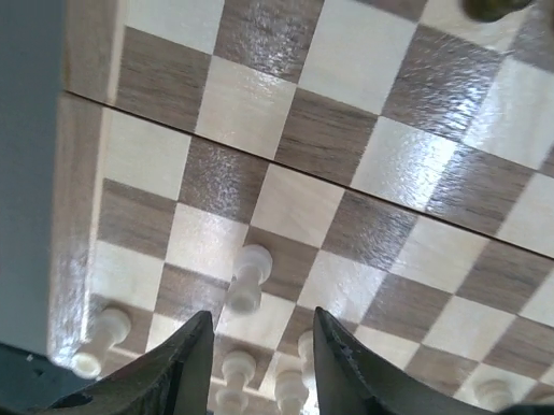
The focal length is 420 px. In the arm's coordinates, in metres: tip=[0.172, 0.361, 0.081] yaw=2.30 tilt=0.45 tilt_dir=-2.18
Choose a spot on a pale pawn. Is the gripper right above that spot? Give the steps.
Pale pawn: at (245, 277)
Spot straight below the gripper: (273, 275)
Gap right in the picture ≈ -0.009 m
Gap up in the picture ≈ 0.004 m
Picture right, in the arm's axes = (cos(yaw), sin(yaw)) = (cos(2.30), sin(2.30)) = (-0.666, 0.746)
Picture up, in the arm's axes = (-sin(yaw), cos(yaw)) = (-0.746, -0.666)
Move = gap right · picture right + gap up · picture up = -0.009 · (-0.666, 0.746) + 0.004 · (-0.746, -0.666) = (0.003, -0.009) m
New position = tip + move = (0.172, 0.361) + (0.003, -0.009) = (0.175, 0.352) m
Distance to move = √(0.003² + (-0.009)²) = 0.009 m
Lined up (within 0.02 m)? 0.009 < 0.02, so yes
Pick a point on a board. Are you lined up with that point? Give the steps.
Board: at (436, 129)
Spot straight below the gripper: (273, 275)
Gap right in the picture ≈ 0.057 m
Gap up in the picture ≈ 0.061 m
Picture right, in the arm's axes = (cos(yaw), sin(yaw)) = (cos(2.30), sin(2.30)) = (-0.666, 0.746)
Picture up, in the arm's axes = (-sin(yaw), cos(yaw)) = (-0.746, -0.666)
Move = gap right · picture right + gap up · picture up = 0.057 · (-0.666, 0.746) + 0.061 · (-0.746, -0.666) = (-0.083, 0.002) m
New position = tip + move = (0.172, 0.361) + (-0.083, 0.002) = (0.089, 0.363) m
Distance to move = √((-0.083)² + 0.002²) = 0.083 m
Lined up (within 0.02 m)? 0.083 ≥ 0.02, so no
